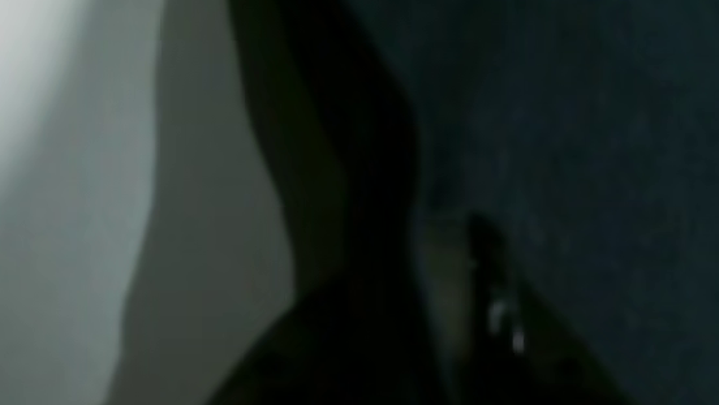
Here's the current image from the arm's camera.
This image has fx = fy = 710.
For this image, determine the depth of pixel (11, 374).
approx. 96 mm
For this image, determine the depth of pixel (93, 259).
approx. 103 mm
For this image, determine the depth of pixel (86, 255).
approx. 103 mm
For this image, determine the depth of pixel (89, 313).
approx. 101 mm
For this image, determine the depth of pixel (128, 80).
approx. 111 mm
